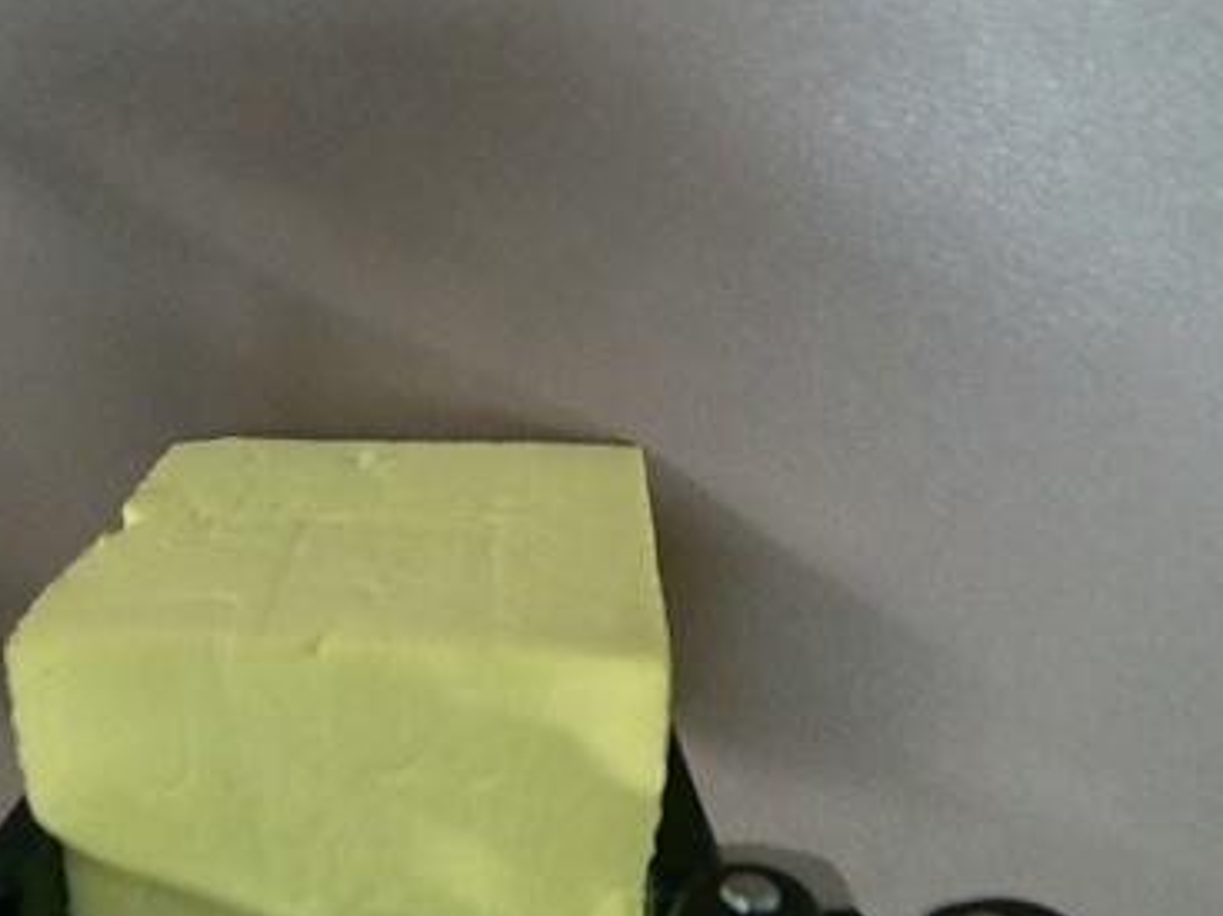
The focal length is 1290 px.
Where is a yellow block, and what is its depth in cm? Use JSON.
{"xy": [341, 707], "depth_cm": 11.8}
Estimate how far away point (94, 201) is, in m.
0.170
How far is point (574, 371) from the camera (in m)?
0.165
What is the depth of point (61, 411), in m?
0.177
